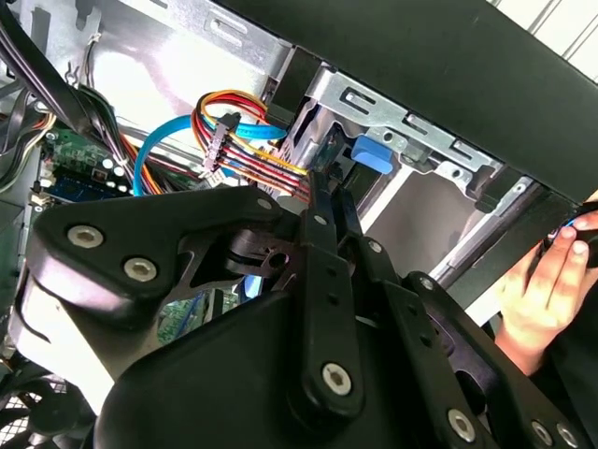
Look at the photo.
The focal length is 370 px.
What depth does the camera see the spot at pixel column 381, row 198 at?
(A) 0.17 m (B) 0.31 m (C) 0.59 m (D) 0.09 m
A
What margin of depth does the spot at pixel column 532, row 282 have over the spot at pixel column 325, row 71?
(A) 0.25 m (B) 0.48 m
A
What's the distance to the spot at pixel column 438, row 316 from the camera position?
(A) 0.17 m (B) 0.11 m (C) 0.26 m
B
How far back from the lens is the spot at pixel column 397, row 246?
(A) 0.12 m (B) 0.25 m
B
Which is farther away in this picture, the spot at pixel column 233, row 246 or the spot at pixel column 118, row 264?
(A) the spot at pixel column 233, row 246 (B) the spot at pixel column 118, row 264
A
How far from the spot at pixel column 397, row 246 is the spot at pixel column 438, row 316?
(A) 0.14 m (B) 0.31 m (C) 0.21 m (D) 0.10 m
A
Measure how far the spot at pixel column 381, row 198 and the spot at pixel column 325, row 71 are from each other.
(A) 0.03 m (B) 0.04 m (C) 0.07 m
C
